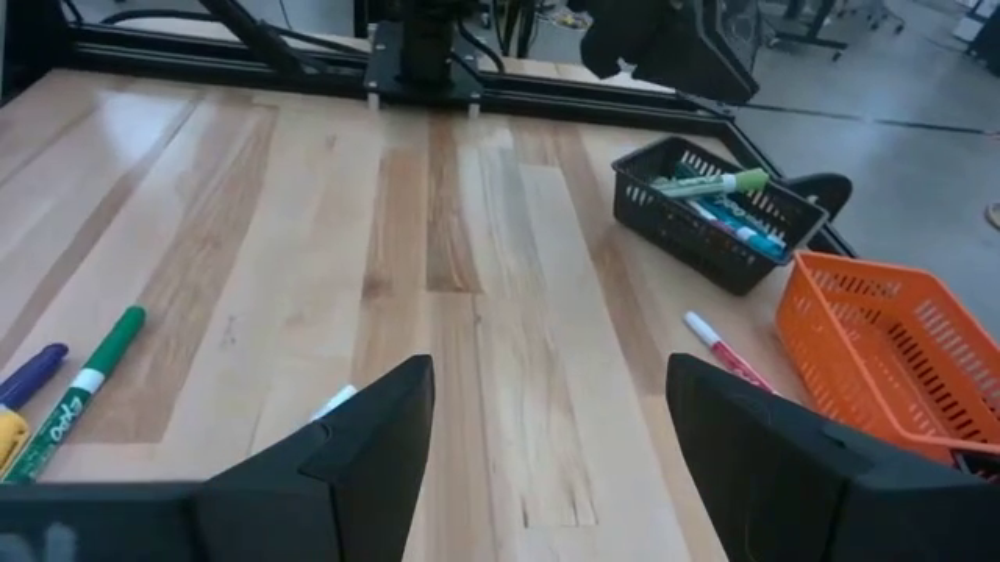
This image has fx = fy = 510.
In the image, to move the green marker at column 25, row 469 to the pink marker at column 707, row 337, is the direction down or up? Up
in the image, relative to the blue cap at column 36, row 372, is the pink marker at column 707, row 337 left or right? Right
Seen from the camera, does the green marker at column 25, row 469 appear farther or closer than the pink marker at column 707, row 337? Closer
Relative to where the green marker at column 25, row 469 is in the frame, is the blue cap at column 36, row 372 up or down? Up
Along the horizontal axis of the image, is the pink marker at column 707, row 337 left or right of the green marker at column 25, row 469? Right
